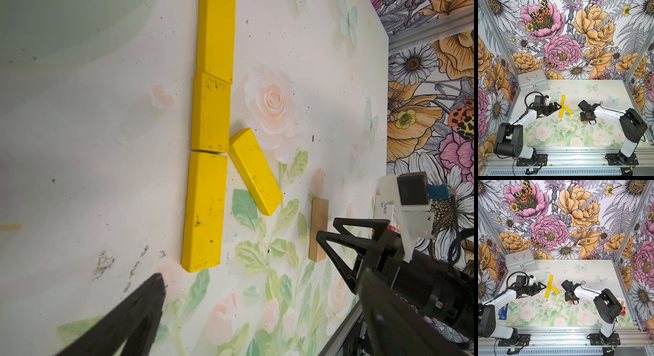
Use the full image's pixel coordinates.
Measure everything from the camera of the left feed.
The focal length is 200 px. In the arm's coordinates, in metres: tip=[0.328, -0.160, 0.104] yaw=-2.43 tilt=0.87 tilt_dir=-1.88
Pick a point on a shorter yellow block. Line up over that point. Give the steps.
Shorter yellow block: pixel (255, 171)
Where the gripper would land: (187, 238)
Offset right in the image ≈ 0.071 m
Offset up in the image ≈ 0.046 m
Image right, in the arm's axes = (cos(yaw), sin(yaw)) = (cos(-2.43), sin(-2.43)) = (-0.757, -0.653)
Image up, in the arm's axes = (-sin(yaw), cos(yaw)) = (0.653, -0.757)
Move = offset right × image right + offset up × image up = 0.071 × (-0.757, -0.653) + 0.046 × (0.653, -0.757) = (-0.024, -0.081) m
Target = tip + move = (0.328, -0.160) + (-0.024, -0.081) = (0.304, -0.241) m
Distance to move = √((-0.024)² + (-0.081)²) = 0.084 m
Already lined up (within 0.02 m)? 0.084 ≥ 0.02, so no
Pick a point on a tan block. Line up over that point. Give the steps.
Tan block: pixel (318, 227)
Where the gripper would land: (187, 238)
Offset right in the image ≈ 0.205 m
Offset up in the image ≈ -0.041 m (measured in the arm's xy plane; from this camera angle, the point appears above the landing spot)
Image right, in the arm's axes = (cos(yaw), sin(yaw)) = (cos(-2.43), sin(-2.43)) = (-0.757, -0.653)
Image up, in the arm's axes = (-sin(yaw), cos(yaw)) = (0.653, -0.757)
Move = offset right × image right + offset up × image up = 0.205 × (-0.757, -0.653) + (-0.041) × (0.653, -0.757) = (-0.182, -0.103) m
Target = tip + move = (0.328, -0.160) + (-0.182, -0.103) = (0.146, -0.263) m
Distance to move = √((-0.182)² + (-0.103)²) = 0.209 m
Already lined up (within 0.02 m)? 0.209 ≥ 0.02, so no
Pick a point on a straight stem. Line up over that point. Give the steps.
Straight stem: pixel (210, 112)
Where the gripper would land: (187, 238)
Offset right in the image ≈ 0.023 m
Offset up in the image ≈ 0.094 m
Image right, in the arm's axes = (cos(yaw), sin(yaw)) = (cos(-2.43), sin(-2.43)) = (-0.757, -0.653)
Image up, in the arm's axes = (-sin(yaw), cos(yaw)) = (0.653, -0.757)
Move = offset right × image right + offset up × image up = 0.023 × (-0.757, -0.653) + 0.094 × (0.653, -0.757) = (0.044, -0.086) m
Target = tip + move = (0.328, -0.160) + (0.044, -0.086) = (0.372, -0.246) m
Distance to move = √(0.044² + (-0.086)²) = 0.097 m
Already lined up (within 0.02 m)? 0.097 ≥ 0.02, so no
